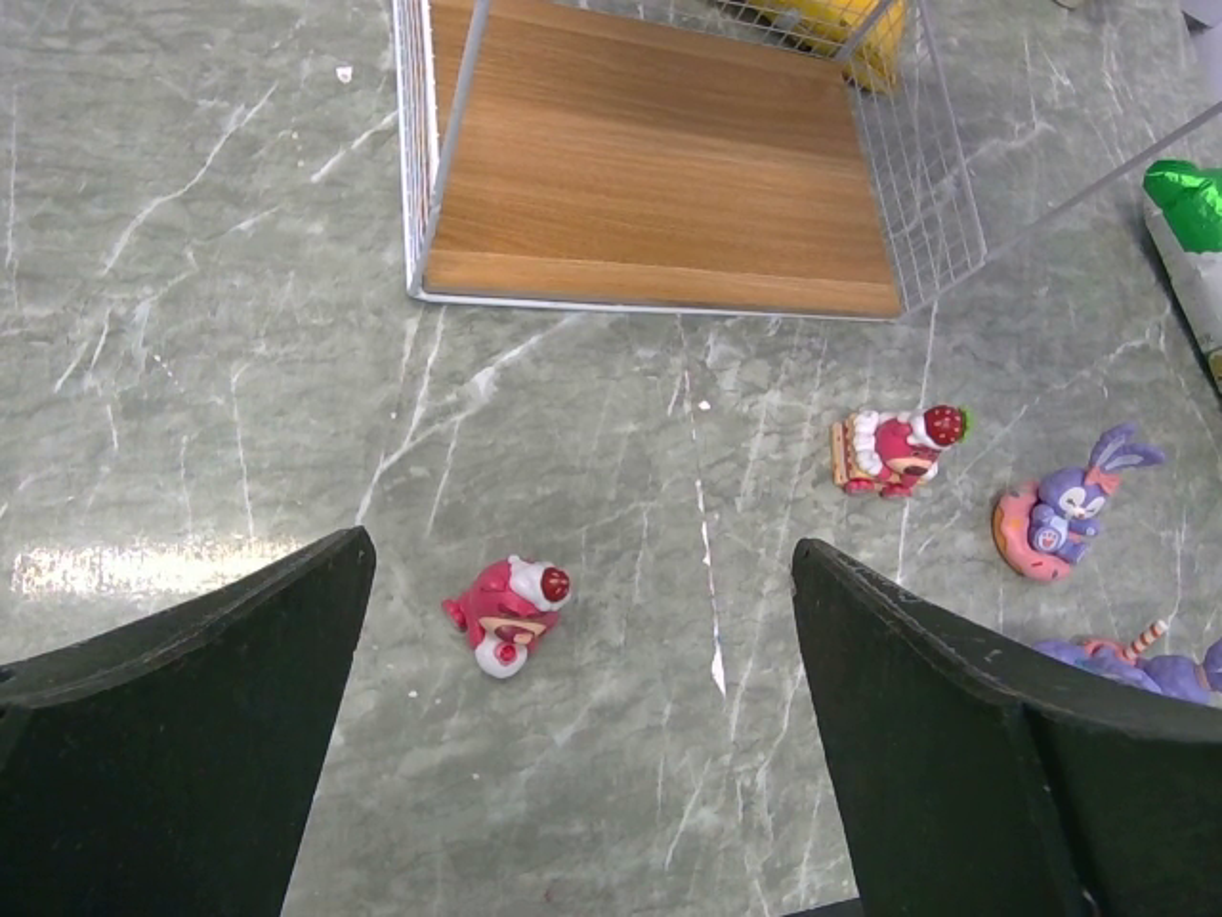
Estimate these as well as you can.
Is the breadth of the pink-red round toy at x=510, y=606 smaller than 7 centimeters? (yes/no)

yes

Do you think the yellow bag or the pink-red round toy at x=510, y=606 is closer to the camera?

the pink-red round toy

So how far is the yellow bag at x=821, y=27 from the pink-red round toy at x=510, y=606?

44.5 centimeters

